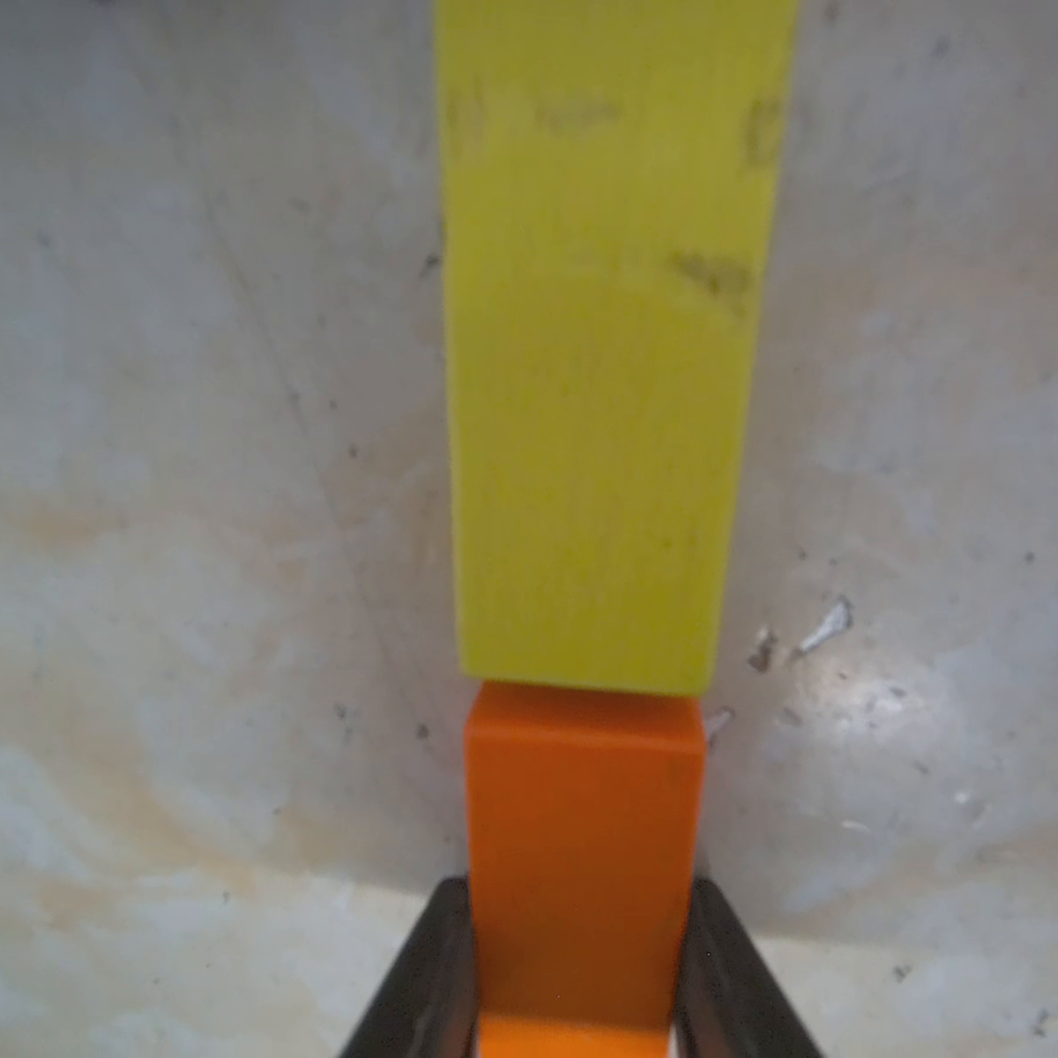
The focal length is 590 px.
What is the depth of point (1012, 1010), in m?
0.09
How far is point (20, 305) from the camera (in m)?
0.07
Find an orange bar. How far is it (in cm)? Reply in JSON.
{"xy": [582, 762], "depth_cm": 7.0}
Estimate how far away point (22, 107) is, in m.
0.06
